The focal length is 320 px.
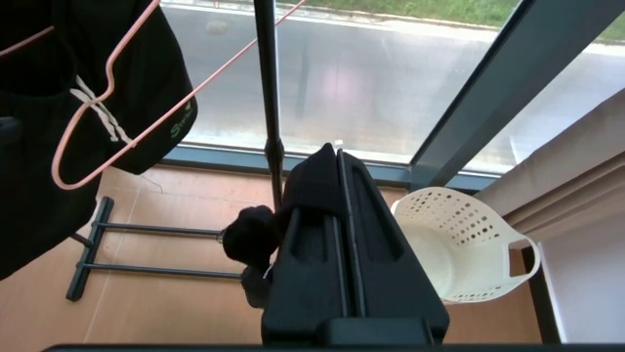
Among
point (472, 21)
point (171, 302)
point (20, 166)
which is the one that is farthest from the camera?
point (171, 302)

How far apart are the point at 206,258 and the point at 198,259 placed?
0.098 ft

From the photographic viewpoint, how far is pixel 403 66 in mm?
978

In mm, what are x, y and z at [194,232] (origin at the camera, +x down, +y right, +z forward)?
(226, -471, 1268)

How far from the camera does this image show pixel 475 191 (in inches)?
55.16

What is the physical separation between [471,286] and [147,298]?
1.167 metres

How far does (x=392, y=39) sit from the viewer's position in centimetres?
88.9

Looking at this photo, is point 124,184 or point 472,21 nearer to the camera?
point 472,21

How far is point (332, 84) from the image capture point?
1.068 m

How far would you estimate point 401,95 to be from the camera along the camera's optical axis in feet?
3.588

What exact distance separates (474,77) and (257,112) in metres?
0.759

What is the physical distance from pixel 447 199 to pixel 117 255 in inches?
50.06

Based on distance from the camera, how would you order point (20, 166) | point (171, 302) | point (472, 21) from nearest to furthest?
point (20, 166)
point (472, 21)
point (171, 302)

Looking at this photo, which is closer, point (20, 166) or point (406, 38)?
point (20, 166)

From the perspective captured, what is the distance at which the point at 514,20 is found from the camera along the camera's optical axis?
2.599 ft

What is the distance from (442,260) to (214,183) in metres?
1.010

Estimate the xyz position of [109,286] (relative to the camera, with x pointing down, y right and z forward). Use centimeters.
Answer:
(40.9, -75.2, 116.3)

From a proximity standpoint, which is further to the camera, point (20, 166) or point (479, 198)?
point (479, 198)

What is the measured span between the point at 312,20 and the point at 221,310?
1.006m

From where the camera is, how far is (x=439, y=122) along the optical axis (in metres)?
1.180

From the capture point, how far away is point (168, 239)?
4.134ft

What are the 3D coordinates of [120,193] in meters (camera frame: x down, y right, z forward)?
(0.073, -0.807, 1.323)

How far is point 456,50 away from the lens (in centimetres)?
90.7
